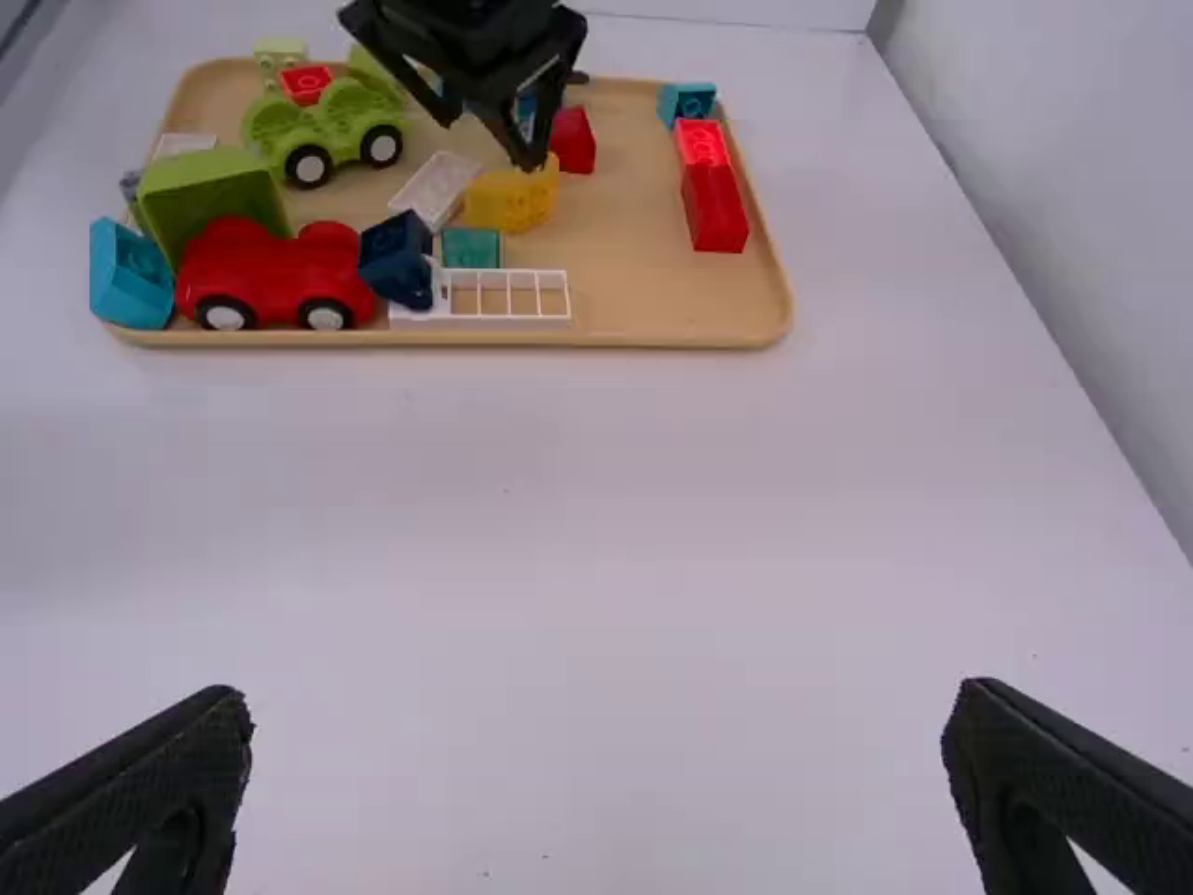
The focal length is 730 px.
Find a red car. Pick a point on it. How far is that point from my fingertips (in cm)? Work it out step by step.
Where the fingertips would meet: at (604, 724), depth ≈ 9.5 cm
Red car: at (246, 278), depth ≈ 35.9 cm
Forward = object depth − fingertip depth = 35.9 − 9.5 = 26.4 cm
Right of the fingertips ≈ -17.4 cm
Down from the fingertips ≈ -12.2 cm
Total distance = √(forward² + right² + down²) = √(26.4² + (-17.4)² + (-12.2)²) = 33.9 cm
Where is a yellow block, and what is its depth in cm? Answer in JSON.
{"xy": [511, 200], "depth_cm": 43.2}
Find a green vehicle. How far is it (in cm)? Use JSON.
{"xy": [355, 122], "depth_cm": 45.2}
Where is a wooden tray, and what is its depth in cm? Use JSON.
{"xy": [644, 289], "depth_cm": 43.5}
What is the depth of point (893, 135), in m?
0.58
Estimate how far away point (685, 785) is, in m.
0.28
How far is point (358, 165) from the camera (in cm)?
47.3
